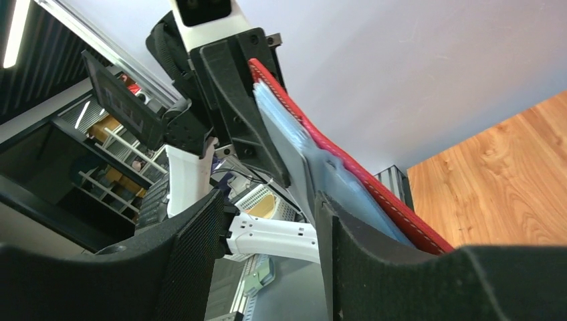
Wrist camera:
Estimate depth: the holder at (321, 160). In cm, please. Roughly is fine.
Approximately 14 cm.
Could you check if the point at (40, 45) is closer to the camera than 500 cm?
yes
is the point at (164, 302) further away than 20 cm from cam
no
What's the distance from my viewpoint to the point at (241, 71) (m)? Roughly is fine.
The point at (241, 71) sits about 0.22 m away.
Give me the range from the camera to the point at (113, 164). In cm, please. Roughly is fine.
About 398 cm from the camera.
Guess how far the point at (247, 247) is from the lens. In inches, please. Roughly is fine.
Depth: 20 in.
